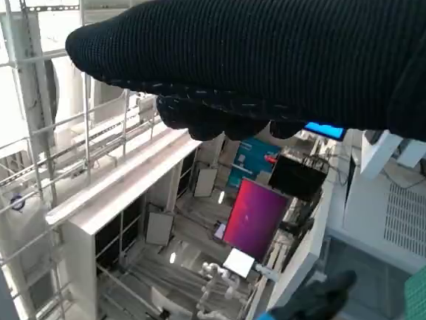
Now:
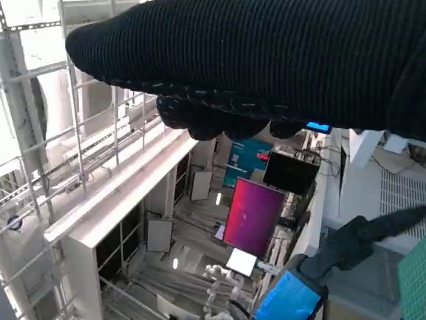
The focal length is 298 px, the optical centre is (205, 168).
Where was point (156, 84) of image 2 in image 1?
on the gripper
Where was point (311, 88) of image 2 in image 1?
on the gripper
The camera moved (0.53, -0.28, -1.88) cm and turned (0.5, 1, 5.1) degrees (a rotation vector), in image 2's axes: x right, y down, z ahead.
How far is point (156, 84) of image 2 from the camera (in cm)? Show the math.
In image 1: it moves with the camera, so can't triangulate
Estimated depth ≈ 7.5 cm
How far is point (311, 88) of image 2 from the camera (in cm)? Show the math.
In image 1: it moves with the camera, so can't triangulate
Estimated depth ≈ 6.1 cm
